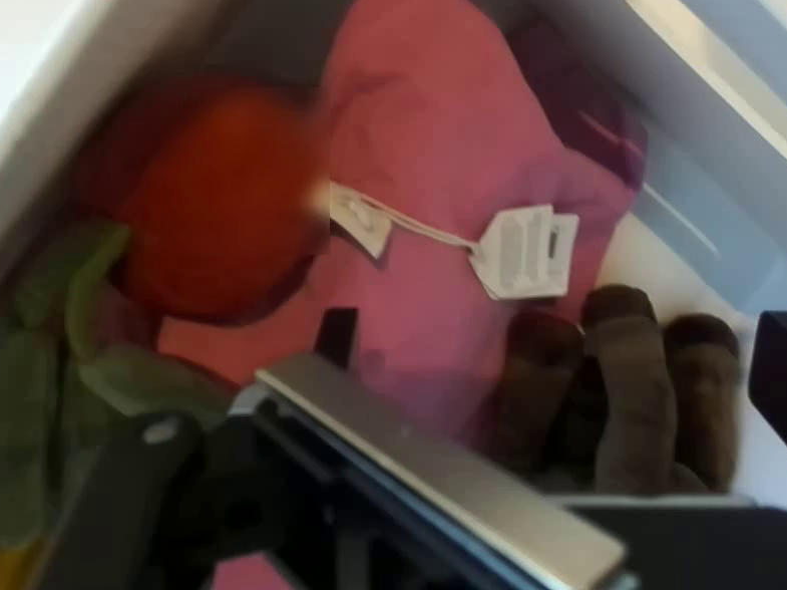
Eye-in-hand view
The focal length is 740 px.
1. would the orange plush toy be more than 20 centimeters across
No.
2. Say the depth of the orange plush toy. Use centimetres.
Approximately 22.9 centimeters.
